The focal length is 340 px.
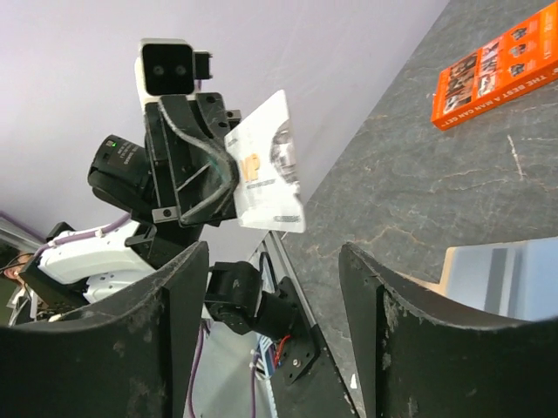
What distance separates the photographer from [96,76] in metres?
0.64

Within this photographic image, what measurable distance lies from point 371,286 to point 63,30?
0.73 metres

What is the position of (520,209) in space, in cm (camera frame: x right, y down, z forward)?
(22.9, -0.1, 32.0)

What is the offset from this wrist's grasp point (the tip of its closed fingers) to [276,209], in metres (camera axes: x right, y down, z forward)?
(0.002, -0.018, -0.003)

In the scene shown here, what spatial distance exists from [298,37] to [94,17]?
1.240 ft

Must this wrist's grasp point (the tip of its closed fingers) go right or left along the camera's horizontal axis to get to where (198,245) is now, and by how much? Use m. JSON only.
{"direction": "left", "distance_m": 0.031}

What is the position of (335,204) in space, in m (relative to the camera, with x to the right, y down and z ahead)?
(0.106, -0.011, 0.628)

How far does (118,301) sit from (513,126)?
0.43m

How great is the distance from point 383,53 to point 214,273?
57.7cm

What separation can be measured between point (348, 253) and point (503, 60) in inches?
16.07

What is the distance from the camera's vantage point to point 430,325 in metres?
0.06

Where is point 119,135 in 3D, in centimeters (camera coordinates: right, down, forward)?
(-31.6, -14.9, 67.6)

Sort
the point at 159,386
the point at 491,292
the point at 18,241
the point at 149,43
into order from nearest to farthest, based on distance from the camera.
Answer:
the point at 159,386 < the point at 149,43 < the point at 491,292 < the point at 18,241

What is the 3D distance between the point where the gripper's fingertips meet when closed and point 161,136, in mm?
160

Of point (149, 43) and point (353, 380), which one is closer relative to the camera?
point (149, 43)

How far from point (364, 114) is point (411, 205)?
37.1 cm

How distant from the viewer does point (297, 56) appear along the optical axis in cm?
69.3

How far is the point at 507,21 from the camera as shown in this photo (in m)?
0.47

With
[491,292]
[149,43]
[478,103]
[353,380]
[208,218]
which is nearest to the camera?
[208,218]

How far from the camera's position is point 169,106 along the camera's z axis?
0.26 metres

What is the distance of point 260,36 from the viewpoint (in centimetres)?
66.8

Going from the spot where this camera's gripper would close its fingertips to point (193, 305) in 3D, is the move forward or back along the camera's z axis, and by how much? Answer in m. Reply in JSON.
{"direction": "back", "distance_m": 0.026}

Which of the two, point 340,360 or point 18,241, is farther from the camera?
point 18,241

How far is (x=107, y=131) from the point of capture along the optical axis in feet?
2.20

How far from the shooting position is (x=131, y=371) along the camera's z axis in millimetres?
71

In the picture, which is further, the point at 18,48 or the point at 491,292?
the point at 18,48

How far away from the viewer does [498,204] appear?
1.123 feet
